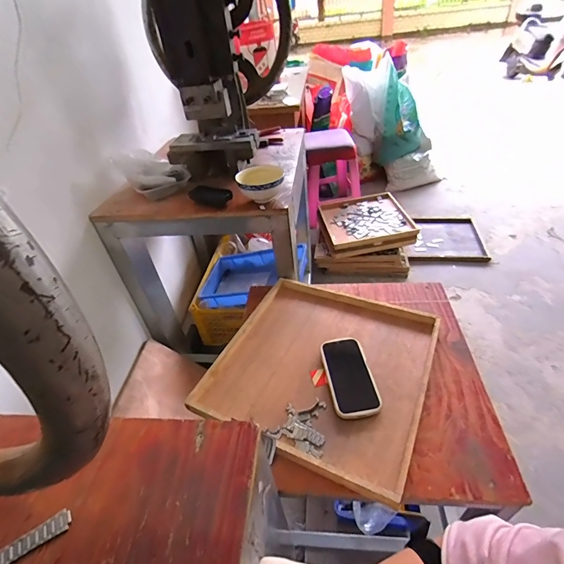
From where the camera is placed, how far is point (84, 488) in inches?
14.34

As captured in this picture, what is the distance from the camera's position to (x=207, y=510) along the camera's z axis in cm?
33.4

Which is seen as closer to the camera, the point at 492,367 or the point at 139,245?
the point at 139,245

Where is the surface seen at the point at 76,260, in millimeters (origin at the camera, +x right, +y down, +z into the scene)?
(-496, -51, 825)

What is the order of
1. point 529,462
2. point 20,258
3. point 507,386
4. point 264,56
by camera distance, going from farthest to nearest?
point 264,56, point 507,386, point 529,462, point 20,258

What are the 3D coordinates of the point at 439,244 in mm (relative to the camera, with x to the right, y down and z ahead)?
(848, -201, 1825)

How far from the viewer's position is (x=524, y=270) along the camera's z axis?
5.184ft

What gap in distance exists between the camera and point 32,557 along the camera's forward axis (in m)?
0.32

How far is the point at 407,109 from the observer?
2.26 meters

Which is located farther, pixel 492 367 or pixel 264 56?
pixel 264 56

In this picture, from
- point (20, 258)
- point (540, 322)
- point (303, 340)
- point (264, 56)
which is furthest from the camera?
point (264, 56)

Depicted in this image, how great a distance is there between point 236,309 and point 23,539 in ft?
2.85

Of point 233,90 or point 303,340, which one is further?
point 233,90

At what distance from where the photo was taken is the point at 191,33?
75.5 cm

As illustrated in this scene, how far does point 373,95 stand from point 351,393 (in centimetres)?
214.0

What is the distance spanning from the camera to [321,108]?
2.11 m

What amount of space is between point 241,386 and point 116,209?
0.55 metres

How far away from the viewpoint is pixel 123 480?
0.36 metres

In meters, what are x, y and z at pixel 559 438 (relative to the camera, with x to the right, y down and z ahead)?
(0.855, 0.482, 1.037)

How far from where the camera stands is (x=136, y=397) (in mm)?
978

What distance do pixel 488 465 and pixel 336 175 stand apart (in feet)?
6.74

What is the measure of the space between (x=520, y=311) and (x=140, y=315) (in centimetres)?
148.0

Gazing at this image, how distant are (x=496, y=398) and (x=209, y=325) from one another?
3.349 ft
